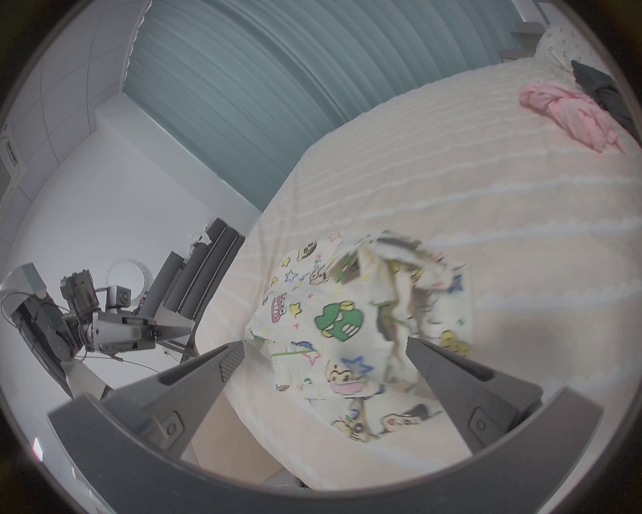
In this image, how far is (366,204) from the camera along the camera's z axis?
328mm

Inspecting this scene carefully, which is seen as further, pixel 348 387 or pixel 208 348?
pixel 208 348

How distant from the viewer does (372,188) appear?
13.71 inches

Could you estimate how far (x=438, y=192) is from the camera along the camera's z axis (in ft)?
0.746

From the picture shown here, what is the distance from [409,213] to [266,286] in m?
0.328

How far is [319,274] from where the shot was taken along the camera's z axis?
0.238 meters

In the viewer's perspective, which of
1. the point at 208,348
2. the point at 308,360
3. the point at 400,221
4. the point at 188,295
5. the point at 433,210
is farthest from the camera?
the point at 188,295

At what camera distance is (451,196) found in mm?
207

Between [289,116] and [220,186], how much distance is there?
1242mm

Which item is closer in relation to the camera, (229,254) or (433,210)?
(433,210)

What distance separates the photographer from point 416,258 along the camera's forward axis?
13.1 centimetres

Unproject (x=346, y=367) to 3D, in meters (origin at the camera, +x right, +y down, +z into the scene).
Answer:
(0.022, 0.092, 0.129)

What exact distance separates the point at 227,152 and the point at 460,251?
215.2 centimetres

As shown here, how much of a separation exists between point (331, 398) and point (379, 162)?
474mm

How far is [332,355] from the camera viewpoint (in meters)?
0.142

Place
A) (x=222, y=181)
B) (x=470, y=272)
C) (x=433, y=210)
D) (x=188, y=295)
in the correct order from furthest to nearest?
(x=222, y=181), (x=188, y=295), (x=433, y=210), (x=470, y=272)

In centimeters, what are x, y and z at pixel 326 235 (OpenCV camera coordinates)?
(1.2, -4.6, 36.0)

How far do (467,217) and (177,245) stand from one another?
7.890 ft

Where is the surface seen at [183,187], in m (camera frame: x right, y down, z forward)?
(-1.566, -0.798, 1.571)

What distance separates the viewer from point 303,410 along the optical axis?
0.170 metres

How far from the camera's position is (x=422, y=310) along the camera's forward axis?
0.148m

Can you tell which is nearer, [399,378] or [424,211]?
[399,378]

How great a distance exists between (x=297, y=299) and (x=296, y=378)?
0.095 metres
